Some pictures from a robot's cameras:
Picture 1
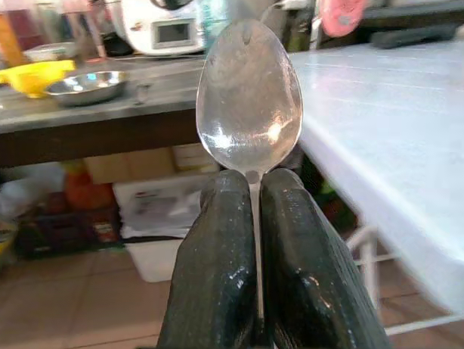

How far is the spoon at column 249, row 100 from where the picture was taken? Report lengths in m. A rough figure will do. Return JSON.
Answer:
{"value_m": 0.12}
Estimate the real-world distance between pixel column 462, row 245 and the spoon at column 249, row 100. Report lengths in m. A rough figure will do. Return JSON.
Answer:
{"value_m": 0.16}
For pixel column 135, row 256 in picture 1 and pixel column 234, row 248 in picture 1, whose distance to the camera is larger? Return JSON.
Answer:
{"value": "pixel column 135, row 256 in picture 1"}
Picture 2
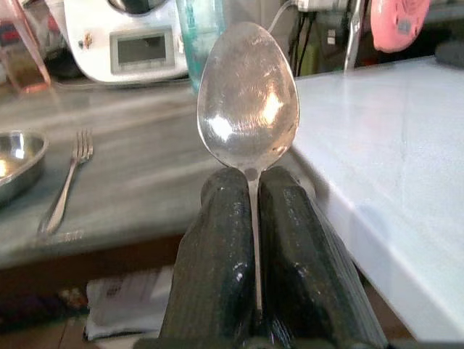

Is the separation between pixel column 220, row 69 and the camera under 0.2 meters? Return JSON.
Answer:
{"value": true}
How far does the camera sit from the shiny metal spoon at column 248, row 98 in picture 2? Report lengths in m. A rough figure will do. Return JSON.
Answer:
{"value_m": 0.12}
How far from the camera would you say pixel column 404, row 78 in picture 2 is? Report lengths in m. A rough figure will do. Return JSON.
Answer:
{"value_m": 0.46}
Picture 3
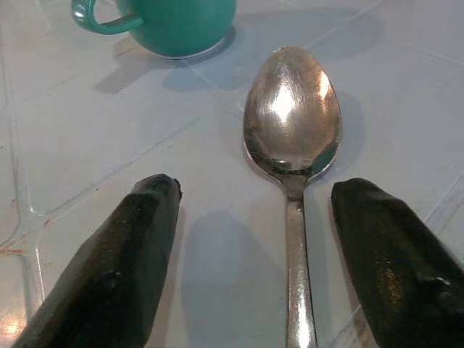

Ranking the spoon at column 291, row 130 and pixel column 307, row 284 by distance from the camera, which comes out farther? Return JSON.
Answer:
{"value": "spoon at column 291, row 130"}
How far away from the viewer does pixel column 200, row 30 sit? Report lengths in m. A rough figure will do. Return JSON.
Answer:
{"value_m": 0.18}
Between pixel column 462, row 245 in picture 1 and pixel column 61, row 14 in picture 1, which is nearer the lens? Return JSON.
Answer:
{"value": "pixel column 462, row 245 in picture 1"}
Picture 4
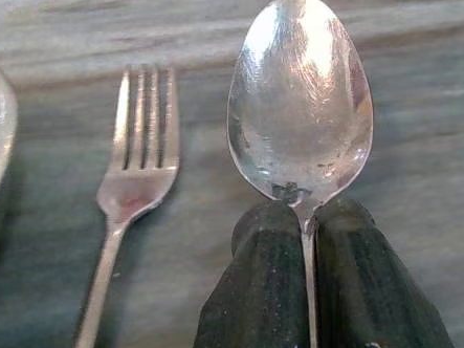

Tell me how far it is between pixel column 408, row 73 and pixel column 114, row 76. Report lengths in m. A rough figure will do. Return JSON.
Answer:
{"value_m": 0.12}
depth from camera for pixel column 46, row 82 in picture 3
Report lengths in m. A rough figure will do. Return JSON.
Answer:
{"value_m": 0.20}
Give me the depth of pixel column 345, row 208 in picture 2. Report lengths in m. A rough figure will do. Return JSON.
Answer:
{"value_m": 0.23}
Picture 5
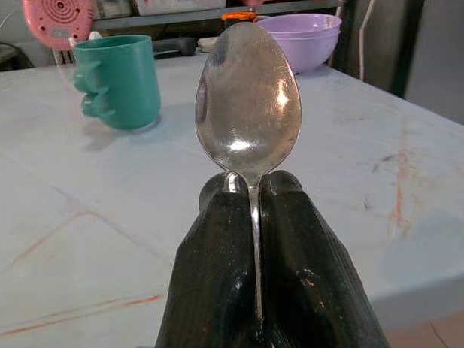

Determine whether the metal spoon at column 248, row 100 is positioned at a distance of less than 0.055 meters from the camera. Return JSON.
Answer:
{"value": false}
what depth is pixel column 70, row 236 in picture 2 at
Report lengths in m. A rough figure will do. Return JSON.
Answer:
{"value_m": 0.23}
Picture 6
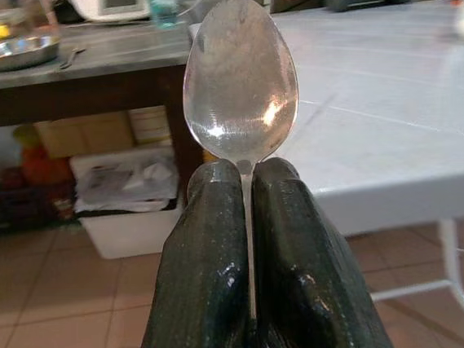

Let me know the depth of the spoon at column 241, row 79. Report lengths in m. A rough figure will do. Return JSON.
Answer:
{"value_m": 0.12}
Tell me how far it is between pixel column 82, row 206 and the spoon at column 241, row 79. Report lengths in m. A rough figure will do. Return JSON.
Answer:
{"value_m": 0.98}
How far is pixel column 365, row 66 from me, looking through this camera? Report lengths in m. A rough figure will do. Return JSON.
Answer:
{"value_m": 0.38}
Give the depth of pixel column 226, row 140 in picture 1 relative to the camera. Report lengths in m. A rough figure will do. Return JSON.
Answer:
{"value_m": 0.12}
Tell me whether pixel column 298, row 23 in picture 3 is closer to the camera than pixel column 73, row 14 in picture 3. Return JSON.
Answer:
{"value": false}
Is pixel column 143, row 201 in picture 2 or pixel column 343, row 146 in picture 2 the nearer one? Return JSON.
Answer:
{"value": "pixel column 143, row 201 in picture 2"}
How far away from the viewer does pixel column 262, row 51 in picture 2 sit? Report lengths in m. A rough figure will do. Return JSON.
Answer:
{"value_m": 0.12}
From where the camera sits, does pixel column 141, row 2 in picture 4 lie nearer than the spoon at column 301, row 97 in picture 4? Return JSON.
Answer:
{"value": false}
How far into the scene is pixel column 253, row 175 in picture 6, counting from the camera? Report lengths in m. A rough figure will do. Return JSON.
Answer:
{"value_m": 0.10}
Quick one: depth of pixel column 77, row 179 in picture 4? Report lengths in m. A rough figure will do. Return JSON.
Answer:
{"value_m": 0.14}
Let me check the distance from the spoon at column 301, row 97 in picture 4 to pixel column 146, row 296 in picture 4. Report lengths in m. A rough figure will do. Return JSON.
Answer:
{"value_m": 0.07}
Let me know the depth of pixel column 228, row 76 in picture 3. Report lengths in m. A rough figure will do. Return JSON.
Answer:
{"value_m": 0.18}
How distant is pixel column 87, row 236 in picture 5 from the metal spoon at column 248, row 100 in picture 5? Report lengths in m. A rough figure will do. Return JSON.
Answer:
{"value_m": 0.16}
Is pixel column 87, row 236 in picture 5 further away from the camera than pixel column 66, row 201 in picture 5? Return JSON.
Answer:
{"value": false}
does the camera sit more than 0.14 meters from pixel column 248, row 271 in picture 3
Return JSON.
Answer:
{"value": false}
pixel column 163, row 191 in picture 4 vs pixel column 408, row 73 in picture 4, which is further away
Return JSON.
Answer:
{"value": "pixel column 408, row 73 in picture 4"}
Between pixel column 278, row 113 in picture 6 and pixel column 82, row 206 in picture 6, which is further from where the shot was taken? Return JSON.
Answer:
{"value": "pixel column 82, row 206 in picture 6"}
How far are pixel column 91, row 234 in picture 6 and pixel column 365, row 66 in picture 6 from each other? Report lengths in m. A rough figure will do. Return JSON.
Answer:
{"value_m": 0.96}
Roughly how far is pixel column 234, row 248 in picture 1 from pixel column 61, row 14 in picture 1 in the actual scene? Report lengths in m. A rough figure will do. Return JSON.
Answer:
{"value_m": 1.22}
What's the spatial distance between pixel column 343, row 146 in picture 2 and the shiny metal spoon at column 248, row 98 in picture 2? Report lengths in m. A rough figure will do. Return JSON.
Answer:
{"value_m": 0.21}
